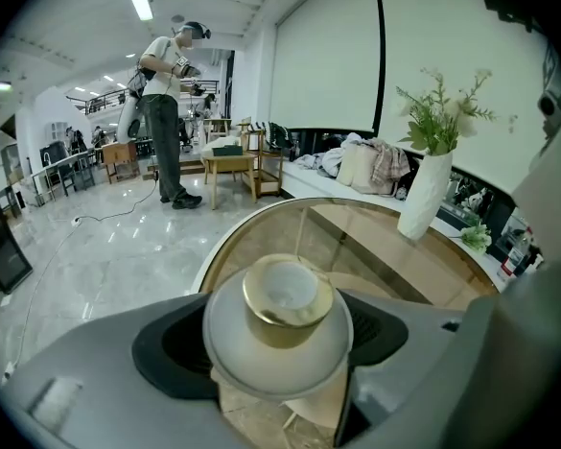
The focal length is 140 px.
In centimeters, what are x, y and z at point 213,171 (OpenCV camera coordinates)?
(-55.4, -44.1, 109.0)

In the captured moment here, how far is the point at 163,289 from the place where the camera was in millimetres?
543

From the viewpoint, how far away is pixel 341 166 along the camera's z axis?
0.828 metres

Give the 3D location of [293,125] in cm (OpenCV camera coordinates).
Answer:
(16.2, -115.3, 148.2)

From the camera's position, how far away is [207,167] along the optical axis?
107.6cm

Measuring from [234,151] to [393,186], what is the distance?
49.65 inches

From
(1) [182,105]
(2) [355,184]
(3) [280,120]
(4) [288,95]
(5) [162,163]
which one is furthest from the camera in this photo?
(1) [182,105]

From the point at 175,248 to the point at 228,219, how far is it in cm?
46.7

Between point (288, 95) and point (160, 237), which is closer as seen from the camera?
point (160, 237)

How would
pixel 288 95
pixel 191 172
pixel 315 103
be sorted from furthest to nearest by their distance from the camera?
1. pixel 191 172
2. pixel 288 95
3. pixel 315 103

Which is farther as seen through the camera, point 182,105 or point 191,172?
point 182,105

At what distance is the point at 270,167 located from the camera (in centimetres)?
177.9

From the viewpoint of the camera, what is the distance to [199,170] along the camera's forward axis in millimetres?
2322

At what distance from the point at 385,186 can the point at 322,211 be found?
0.623 m

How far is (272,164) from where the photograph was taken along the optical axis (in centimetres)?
170.2

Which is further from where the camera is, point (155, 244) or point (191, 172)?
point (191, 172)

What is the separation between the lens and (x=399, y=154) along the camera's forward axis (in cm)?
63.3

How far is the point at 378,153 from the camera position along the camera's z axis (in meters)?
0.643

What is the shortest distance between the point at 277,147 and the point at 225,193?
775 millimetres

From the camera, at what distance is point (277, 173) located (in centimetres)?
164.6

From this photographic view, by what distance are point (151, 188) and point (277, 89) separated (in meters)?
2.261

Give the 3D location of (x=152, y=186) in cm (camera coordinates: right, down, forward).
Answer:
(-185.8, -54.8, 165.7)

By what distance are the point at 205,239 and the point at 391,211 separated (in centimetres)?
98.7
